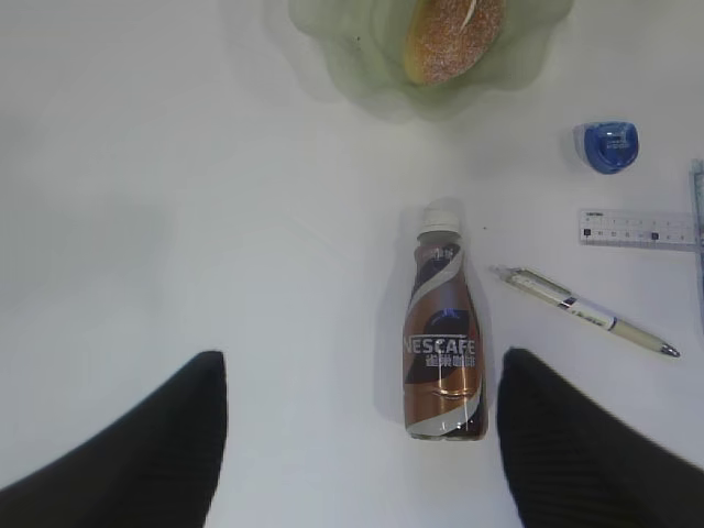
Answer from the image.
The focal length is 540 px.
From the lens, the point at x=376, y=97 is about 462 mm away.
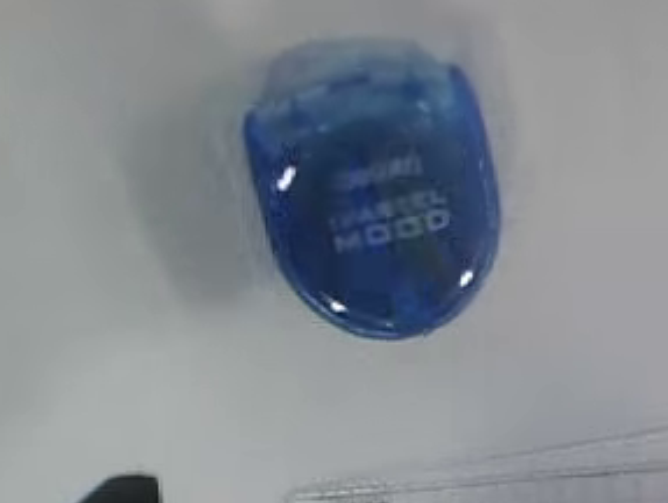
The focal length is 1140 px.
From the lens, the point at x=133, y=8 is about 180 mm away.
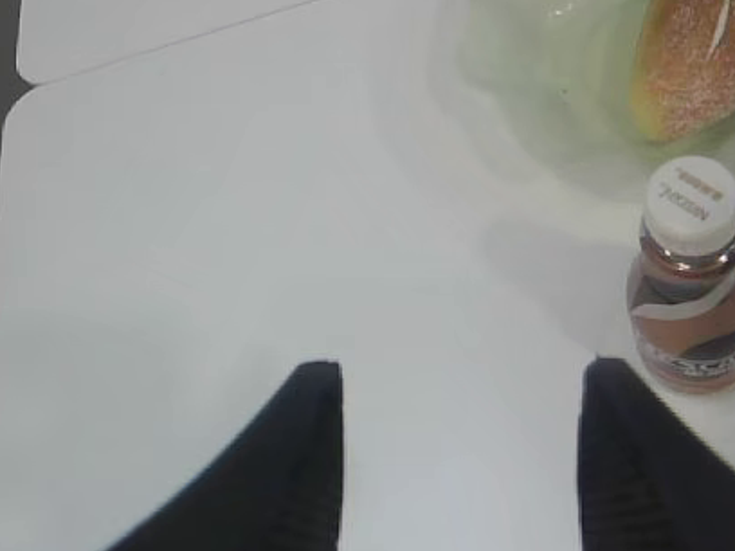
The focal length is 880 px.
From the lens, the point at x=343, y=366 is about 490 mm away.
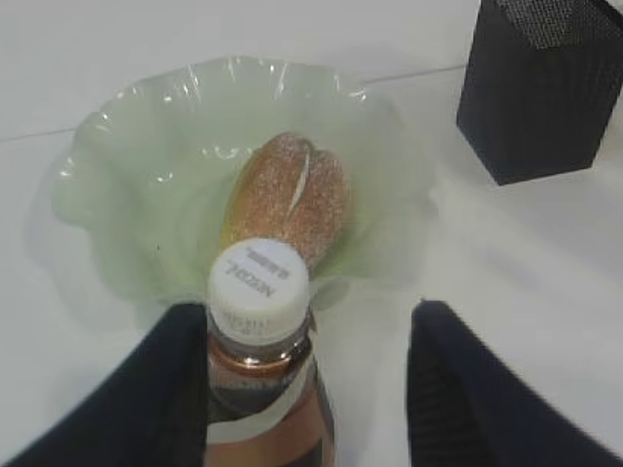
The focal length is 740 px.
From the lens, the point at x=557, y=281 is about 450 mm away.
